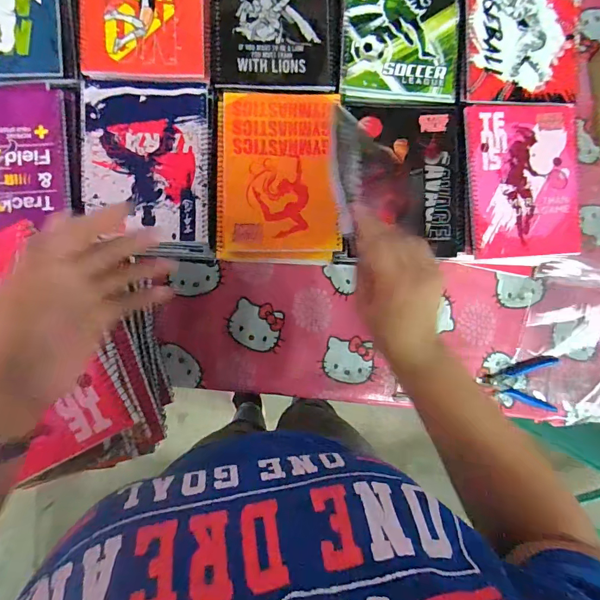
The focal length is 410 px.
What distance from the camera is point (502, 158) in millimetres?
526

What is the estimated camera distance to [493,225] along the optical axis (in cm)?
53.0

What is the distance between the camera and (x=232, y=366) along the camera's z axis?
0.63 metres

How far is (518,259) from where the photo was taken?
54.1 cm

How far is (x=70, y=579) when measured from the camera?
0.729 ft

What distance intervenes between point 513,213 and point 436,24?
0.869ft

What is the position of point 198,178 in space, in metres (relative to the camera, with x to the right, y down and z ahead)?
(-0.127, -0.152, 0.506)

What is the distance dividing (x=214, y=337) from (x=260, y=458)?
0.34m

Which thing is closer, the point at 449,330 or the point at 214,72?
the point at 214,72

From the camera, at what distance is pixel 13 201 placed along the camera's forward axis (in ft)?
1.62

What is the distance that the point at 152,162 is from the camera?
1.647ft

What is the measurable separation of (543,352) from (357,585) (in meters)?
0.57

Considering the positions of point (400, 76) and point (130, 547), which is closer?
point (130, 547)

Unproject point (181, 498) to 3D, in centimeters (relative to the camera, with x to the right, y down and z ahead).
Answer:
(-7.6, 12.6, 26.0)

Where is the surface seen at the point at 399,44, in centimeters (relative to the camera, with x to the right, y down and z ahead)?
(12.9, -33.0, 51.9)

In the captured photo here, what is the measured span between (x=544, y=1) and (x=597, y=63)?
18.7 cm

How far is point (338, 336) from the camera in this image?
63.7 cm

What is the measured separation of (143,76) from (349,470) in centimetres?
50.9

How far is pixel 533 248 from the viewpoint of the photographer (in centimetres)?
54.2

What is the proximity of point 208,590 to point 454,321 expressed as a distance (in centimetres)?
53.6

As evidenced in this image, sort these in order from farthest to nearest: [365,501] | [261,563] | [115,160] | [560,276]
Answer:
[560,276] > [115,160] > [365,501] > [261,563]

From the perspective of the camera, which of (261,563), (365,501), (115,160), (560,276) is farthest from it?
(560,276)

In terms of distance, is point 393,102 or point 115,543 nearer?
point 115,543
